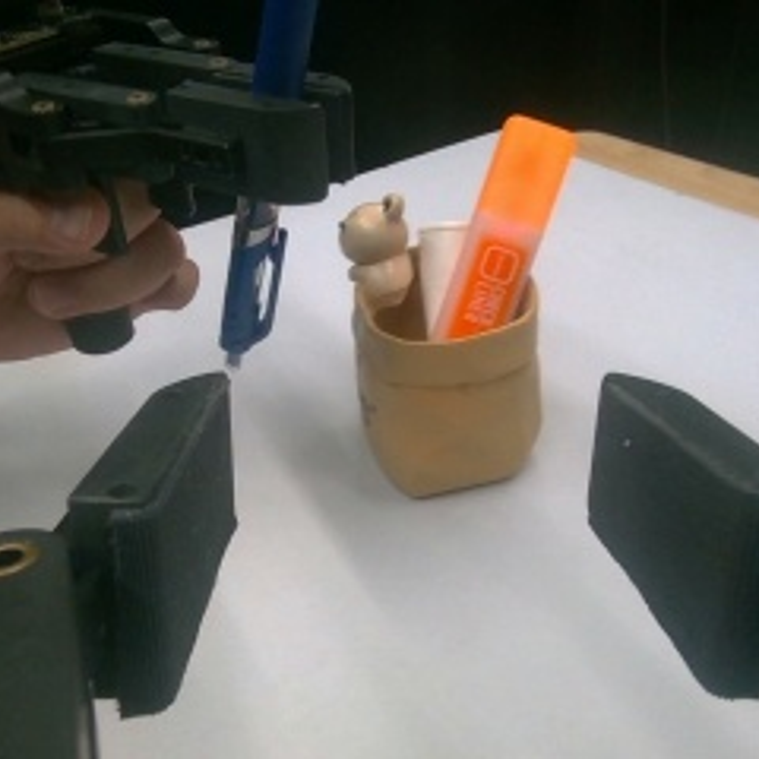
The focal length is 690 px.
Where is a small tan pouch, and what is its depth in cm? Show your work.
Location: (450, 393)
Edges: (358, 392), (538, 386)
Size in the image = sqrt((538 - 358)^2 + (392 - 386)^2) = 180 px
Physical size ≈ 6.8 cm
Depth = focal length * physical size / size in the image = 690 * 6.8 / 180 = 26.1 cm
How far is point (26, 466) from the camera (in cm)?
32.0
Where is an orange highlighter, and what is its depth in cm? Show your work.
Location: (536, 150)
Edges: (469, 224), (537, 249)
Size in the image = sqrt((537 - 469)^2 + (249 - 224)^2) = 72 px
Physical size ≈ 2.6 cm
Depth = focal length * physical size / size in the image = 690 * 2.6 / 72 = 24.9 cm
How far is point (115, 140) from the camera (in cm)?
16.5
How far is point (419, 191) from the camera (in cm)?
53.3
